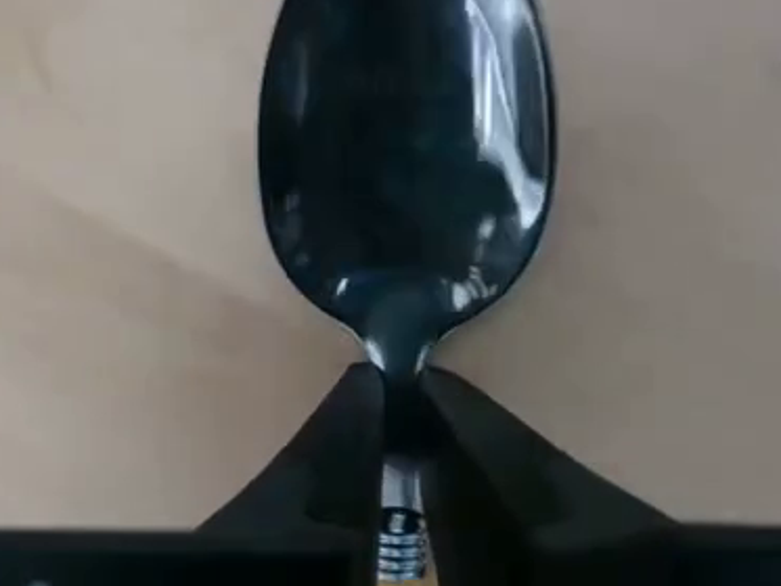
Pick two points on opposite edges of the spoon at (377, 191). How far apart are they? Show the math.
True size: about 4.3 cm
Edges: (262, 191), (551, 191)
Apparent size = 551 - 262 = 289 px
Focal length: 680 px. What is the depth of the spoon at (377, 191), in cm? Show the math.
Depth = focal length * true size / apparent size = 680 * 4.3 / 289 = 10.1 cm
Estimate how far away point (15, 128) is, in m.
0.115
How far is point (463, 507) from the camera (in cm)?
7.3
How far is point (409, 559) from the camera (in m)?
0.103
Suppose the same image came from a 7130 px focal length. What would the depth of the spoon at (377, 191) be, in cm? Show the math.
Depth = focal length * true size / apparent size = 7130 * 4.3 / 289 = 106.1 cm
